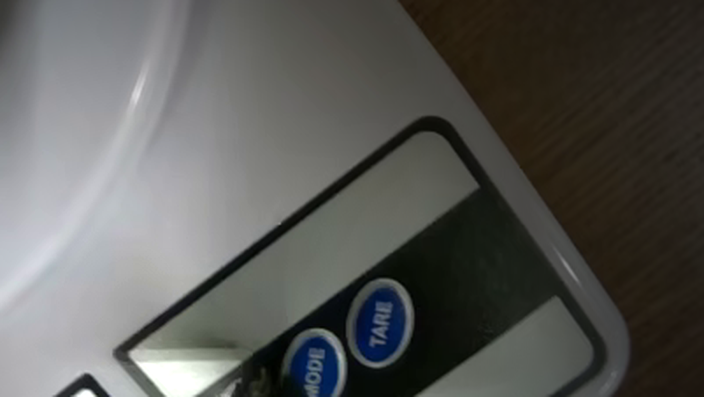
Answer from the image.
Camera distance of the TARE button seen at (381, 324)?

It's roughly 99 mm from the lens.

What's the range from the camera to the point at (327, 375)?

The camera is 99 mm from the point at (327, 375).

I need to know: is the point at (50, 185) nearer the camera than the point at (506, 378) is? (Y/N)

Y.

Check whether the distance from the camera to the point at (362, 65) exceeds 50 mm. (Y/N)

Y.

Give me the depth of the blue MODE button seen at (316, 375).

Somewhere near 99 mm.

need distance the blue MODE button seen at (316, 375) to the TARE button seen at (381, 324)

My estimate is 14 mm.

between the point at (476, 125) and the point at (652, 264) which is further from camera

The point at (652, 264), by depth.

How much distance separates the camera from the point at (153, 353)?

Approximately 94 mm.

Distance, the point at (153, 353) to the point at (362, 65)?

60 mm or so.

